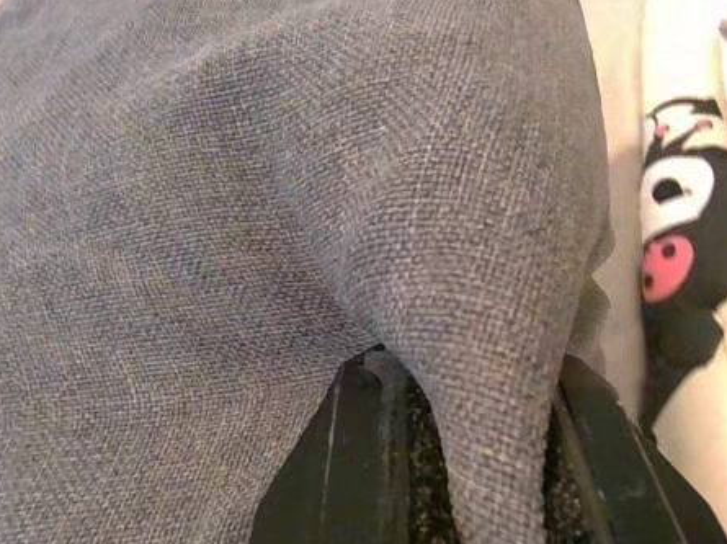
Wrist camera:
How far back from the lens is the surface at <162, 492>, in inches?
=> The camera is 3.6 inches from the surface at <162, 492>.
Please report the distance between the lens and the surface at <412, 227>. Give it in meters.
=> Close to 0.077 meters.
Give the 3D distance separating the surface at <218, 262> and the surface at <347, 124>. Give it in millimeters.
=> The distance is about 32 millimeters.
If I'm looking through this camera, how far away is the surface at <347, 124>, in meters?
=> It's about 0.094 meters away.
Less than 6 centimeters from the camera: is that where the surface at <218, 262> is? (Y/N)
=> N
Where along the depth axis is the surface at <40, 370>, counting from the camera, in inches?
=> About 4.1 inches from the camera.
